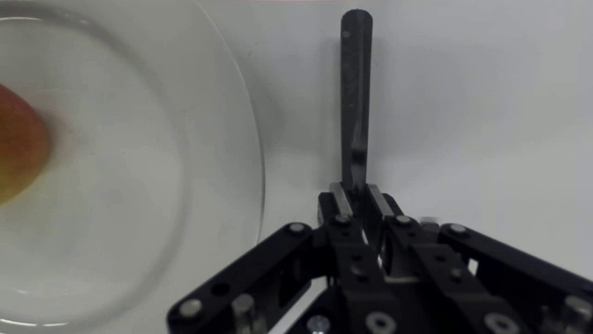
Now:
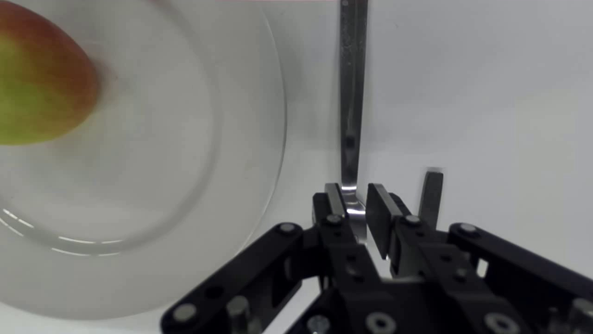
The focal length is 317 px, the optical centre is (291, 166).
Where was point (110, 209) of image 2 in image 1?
[66, 282]
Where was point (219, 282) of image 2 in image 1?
on the gripper
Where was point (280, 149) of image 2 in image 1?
[260, 207]
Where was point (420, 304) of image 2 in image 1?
on the gripper
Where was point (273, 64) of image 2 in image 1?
[246, 111]
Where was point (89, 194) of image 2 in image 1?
[41, 265]
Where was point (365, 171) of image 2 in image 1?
hidden
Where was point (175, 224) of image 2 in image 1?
[143, 296]
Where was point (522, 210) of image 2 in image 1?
hidden
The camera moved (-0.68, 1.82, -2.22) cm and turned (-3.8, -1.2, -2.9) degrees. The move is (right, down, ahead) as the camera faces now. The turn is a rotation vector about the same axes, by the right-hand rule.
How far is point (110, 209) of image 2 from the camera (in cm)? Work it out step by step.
Match in image 1: (66, 282)
Lens distortion: small
Without the rotation = (66, 282) rotated by (3.8, 1.2, 2.9) degrees = (75, 246)
Disparity in y = 246 - 209 = 37 px
Pixels from centre = 246 - 166 = 80 px
Depth = (focal length * move down - pixels from centre * move ahead) / disparity = (317 * 1.82 - 80 * (-2.22)) / 37 = (576.94 - (-177.6)) / 37 = 754.54 / 37 = 20.4 cm
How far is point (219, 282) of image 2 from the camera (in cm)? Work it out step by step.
Match in image 1: it moves with the camera, so can't triangulate
Depth ~ 9.0 cm
